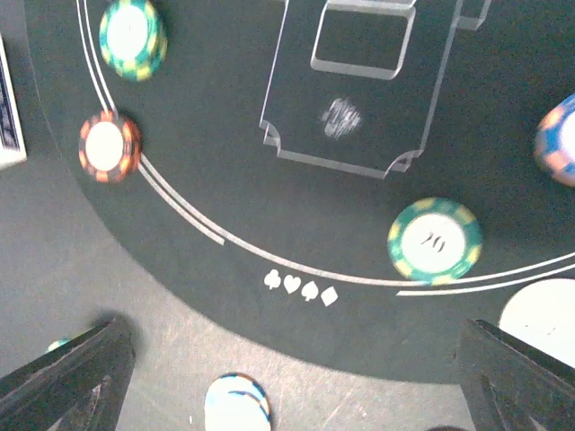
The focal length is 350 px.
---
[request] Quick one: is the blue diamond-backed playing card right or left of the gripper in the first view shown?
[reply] left
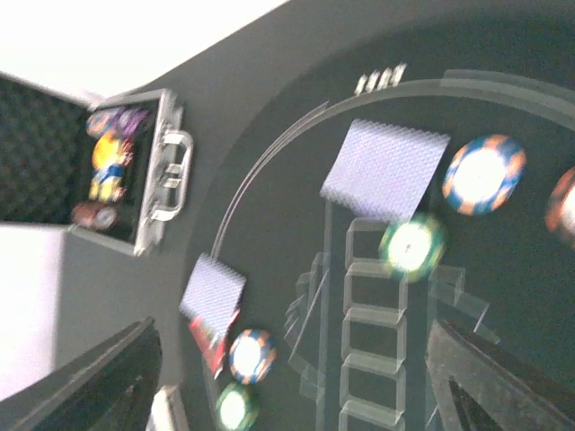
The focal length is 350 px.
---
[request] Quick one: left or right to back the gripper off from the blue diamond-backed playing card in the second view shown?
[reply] left
